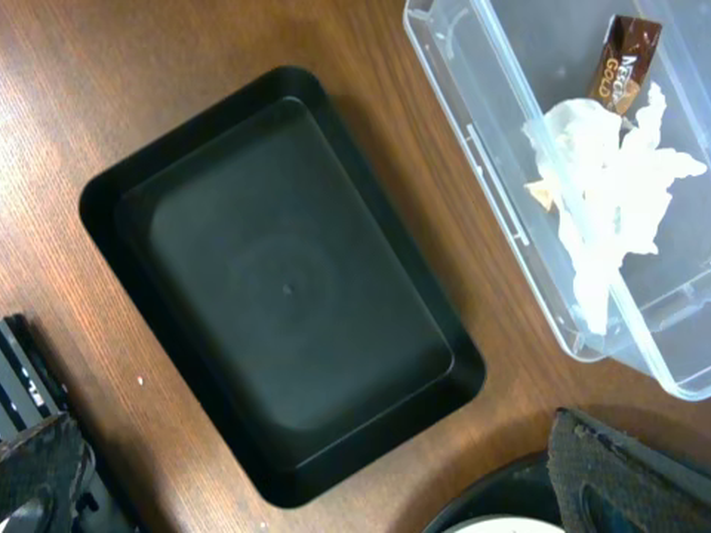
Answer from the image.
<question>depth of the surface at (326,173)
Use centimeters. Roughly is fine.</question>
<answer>36 cm</answer>
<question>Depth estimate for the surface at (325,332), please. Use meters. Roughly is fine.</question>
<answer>0.37 m</answer>
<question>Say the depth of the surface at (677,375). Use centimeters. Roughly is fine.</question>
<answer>32 cm</answer>
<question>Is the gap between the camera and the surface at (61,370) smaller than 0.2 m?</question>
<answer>No</answer>
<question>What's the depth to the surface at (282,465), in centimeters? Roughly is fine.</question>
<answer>37 cm</answer>
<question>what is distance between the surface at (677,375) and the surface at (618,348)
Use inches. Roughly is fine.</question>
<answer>2 in</answer>
